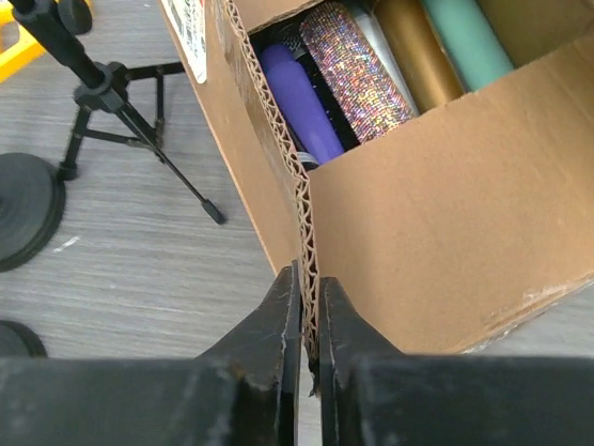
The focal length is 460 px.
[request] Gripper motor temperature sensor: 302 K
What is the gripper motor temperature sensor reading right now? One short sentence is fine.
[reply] The gripper motor temperature sensor reads 302 K.
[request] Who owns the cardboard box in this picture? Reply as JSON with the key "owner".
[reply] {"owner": "can't tell from the photo"}
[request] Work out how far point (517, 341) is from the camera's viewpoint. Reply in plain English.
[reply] Point (517, 341) sits 29.5 cm from the camera.
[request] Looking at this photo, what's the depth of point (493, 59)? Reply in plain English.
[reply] The photo places point (493, 59) at a depth of 26.1 cm.
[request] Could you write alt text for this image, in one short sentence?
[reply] A black gripper holds the edge of an open cardboard box with colorful items inside, above a grey wood-look surface.
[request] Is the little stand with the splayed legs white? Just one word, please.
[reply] Black
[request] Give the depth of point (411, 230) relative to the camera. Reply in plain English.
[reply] The camera is separated from point (411, 230) by 20.7 cm.
